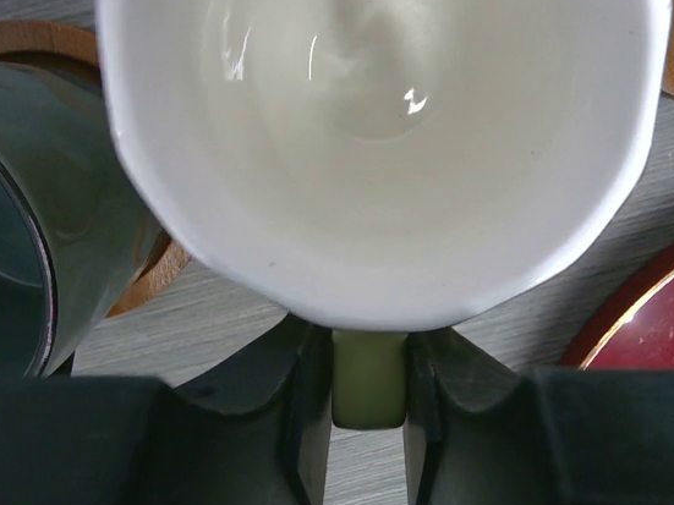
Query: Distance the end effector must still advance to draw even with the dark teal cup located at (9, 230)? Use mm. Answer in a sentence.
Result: The forward distance from the fingertips along the gripper's axis to the dark teal cup located at (9, 230) is 38 millimetres.
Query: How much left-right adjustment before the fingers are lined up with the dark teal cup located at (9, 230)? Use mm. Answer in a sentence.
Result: The lateral shift required before the jaws line up with the dark teal cup located at (9, 230) is 128 millimetres to the left.
